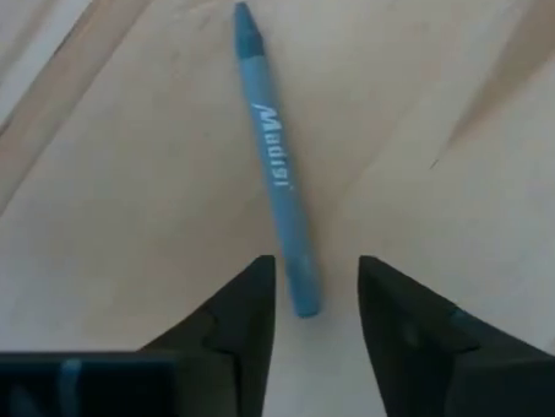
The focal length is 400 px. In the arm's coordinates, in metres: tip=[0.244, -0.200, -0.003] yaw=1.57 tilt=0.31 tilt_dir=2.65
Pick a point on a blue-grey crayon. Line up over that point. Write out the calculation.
Blue-grey crayon: at (277, 167)
Where the gripper would land: (318, 270)
Offset right in the image ≈ -0.011 m
Offset up in the image ≈ 0.030 m
Image right, in the arm's axes = (cos(yaw), sin(yaw)) = (cos(1.57), sin(1.57)) = (0.001, 1.000)
Image up, in the arm's axes = (-sin(yaw), cos(yaw)) = (-1.000, 0.001)
Move = offset right * image right + offset up * image up = -0.011 * (0.001, 1.000) + 0.030 * (-1.000, 0.001) = (-0.030, -0.011) m
Target = tip + move = (0.244, -0.200) + (-0.030, -0.011) = (0.214, -0.211) m
Length of the move = sqrt((-0.030)^2 + (-0.011)^2) = 0.032 m
Lined up before the move (within 0.02 m)? 0.032 >= 0.02, so no
